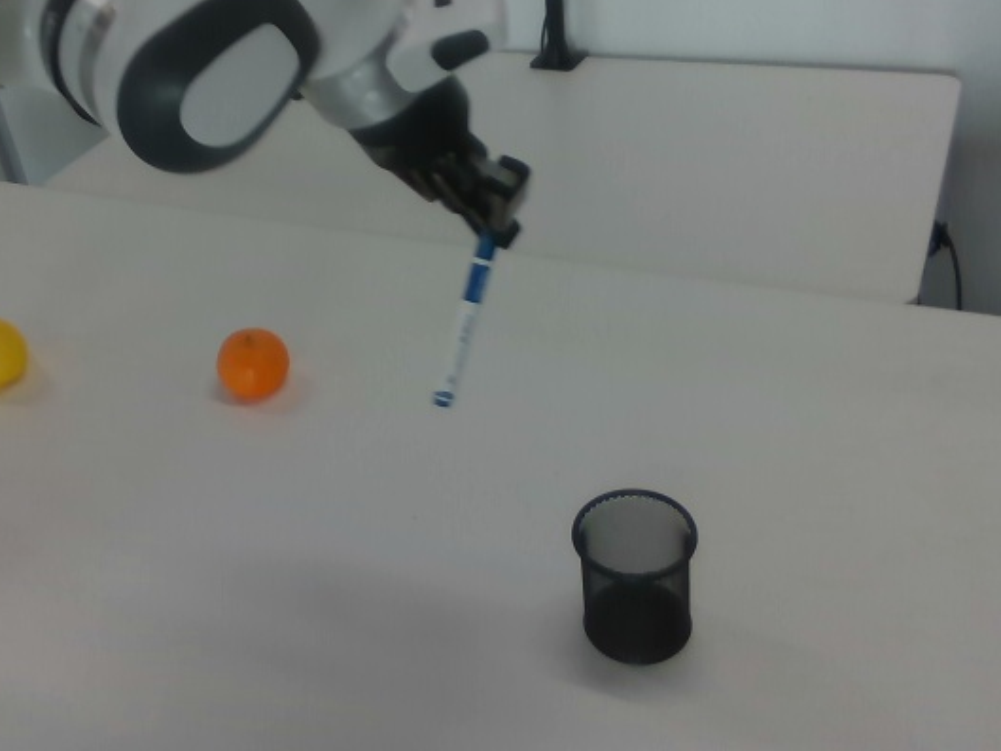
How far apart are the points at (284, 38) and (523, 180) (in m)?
0.208
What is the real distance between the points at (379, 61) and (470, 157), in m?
0.111
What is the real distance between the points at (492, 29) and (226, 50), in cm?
15.9
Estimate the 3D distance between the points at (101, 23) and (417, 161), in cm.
21.1
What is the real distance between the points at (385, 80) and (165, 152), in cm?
13.5
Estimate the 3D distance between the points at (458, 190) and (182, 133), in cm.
23.0
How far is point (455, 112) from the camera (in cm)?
69.9
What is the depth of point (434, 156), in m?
0.704
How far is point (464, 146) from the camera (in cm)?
71.2
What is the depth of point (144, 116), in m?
0.568
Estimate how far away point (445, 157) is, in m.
0.720
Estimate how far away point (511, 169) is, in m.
0.721
